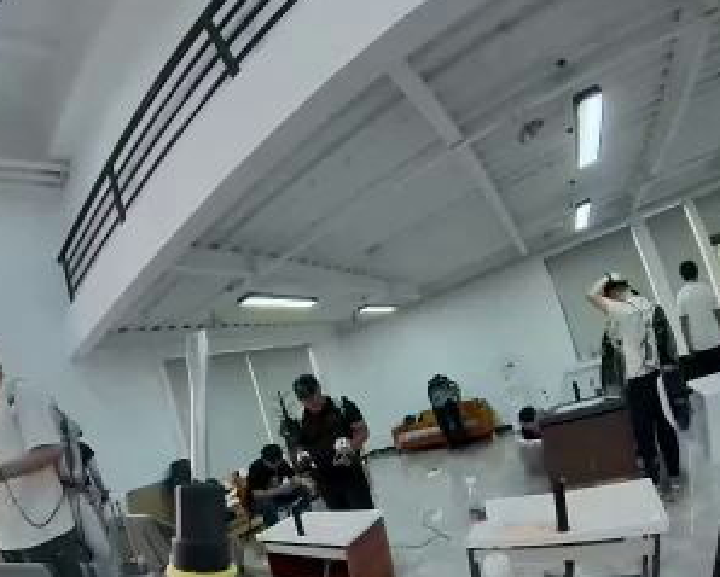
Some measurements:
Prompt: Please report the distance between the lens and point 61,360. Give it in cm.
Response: 309.7 cm

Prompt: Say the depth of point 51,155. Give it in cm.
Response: 346.7 cm

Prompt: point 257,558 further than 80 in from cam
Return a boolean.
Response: True

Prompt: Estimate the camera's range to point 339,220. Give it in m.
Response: 3.236 m

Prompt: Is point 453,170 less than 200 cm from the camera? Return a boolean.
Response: False

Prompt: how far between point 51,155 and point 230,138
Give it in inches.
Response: 133.4 in

